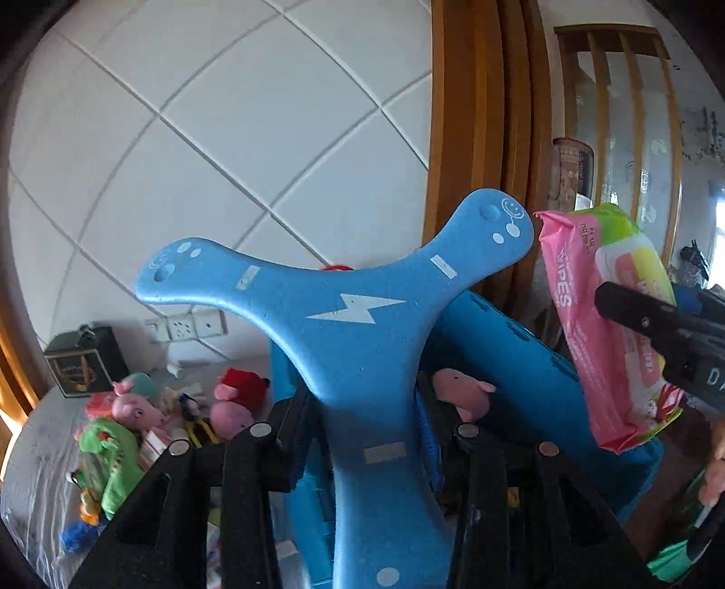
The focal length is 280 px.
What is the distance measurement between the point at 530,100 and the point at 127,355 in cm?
154.4

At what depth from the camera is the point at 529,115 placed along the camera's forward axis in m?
0.65

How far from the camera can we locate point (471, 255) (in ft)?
0.45

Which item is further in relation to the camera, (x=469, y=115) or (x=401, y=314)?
(x=469, y=115)

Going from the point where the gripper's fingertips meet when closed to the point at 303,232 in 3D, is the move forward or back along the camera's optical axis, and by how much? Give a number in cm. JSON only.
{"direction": "forward", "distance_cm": 59.5}

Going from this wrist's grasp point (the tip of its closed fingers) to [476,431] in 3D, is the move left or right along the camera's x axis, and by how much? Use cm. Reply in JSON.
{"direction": "right", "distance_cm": 3.7}

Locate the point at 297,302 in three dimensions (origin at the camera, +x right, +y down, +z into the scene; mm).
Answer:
(-28, -1, 118)

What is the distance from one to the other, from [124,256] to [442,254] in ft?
2.55

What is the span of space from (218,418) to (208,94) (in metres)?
0.76

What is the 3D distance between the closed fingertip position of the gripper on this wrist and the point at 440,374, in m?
0.41

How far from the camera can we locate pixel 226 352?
76.2cm

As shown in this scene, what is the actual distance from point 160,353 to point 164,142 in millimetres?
588

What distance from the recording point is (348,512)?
0.08 meters

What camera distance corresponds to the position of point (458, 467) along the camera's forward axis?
70 mm

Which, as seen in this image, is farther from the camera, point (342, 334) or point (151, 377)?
point (151, 377)

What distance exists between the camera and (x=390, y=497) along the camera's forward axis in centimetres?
8.5

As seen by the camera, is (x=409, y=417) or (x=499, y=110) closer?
(x=409, y=417)

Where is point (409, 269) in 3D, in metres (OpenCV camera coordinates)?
(0.023, -0.017, 0.133)

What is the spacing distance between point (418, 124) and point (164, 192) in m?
0.74

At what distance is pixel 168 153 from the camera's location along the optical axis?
1.589 ft

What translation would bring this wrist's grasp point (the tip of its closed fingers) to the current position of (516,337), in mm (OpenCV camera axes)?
(273, 23, 307)

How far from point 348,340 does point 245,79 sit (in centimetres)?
74.3

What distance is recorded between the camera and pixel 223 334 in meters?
0.74

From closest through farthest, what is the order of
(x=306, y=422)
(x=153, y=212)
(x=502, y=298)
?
(x=306, y=422)
(x=153, y=212)
(x=502, y=298)

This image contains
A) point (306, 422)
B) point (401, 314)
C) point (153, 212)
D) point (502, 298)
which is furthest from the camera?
point (502, 298)

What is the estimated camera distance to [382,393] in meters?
0.10

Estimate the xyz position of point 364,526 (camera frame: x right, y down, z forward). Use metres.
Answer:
(0.001, 0.082, 0.079)
